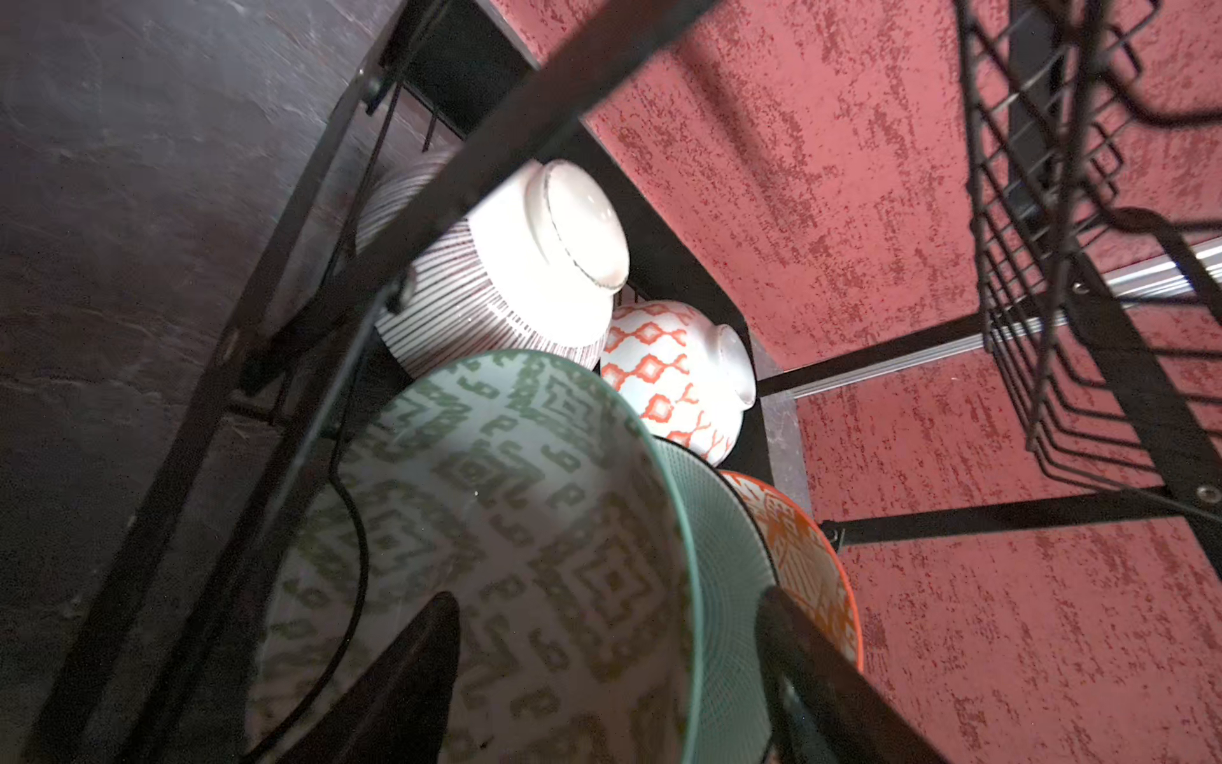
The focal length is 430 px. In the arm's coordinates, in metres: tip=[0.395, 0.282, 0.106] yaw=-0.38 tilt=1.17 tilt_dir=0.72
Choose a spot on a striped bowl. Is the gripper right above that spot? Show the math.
Striped bowl: pixel (498, 291)
Where the gripper would land: (397, 620)
Error right in the picture ≈ -0.019 m (measured parallel to the ground, though from here the point appears right of the landing spot)
Error up in the picture ≈ 0.089 m
Picture right, in the arm's axes = (cos(yaw), sin(yaw)) = (cos(-0.38), sin(-0.38)) = (0.929, -0.371)
Picture up, in the arm's axes = (-sin(yaw), cos(yaw)) = (0.371, 0.929)
Move = error right × picture right + error up × picture up = -0.019 × (0.929, -0.371) + 0.089 × (0.371, 0.929) = (0.015, 0.090) m
Goal = tip + move = (0.395, 0.282) + (0.015, 0.090) = (0.410, 0.372) m
Length of the move = √(0.015² + 0.090²) = 0.091 m
Lined up (within 0.02 m)? 0.091 ≥ 0.02, so no
